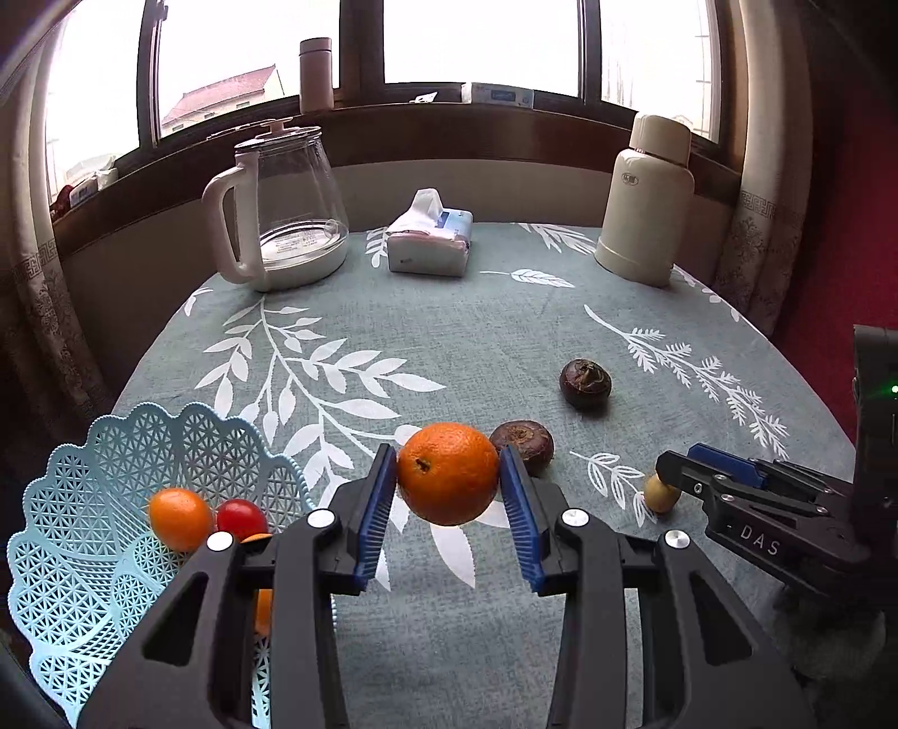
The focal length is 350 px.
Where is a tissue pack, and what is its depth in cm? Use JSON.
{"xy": [430, 241], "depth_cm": 37.9}
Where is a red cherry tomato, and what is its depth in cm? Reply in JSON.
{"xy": [243, 517], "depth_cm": 13.7}
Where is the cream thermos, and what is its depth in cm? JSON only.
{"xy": [646, 197], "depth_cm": 35.8}
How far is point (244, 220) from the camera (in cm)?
31.5
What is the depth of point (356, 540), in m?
0.07
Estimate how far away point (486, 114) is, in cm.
51.9
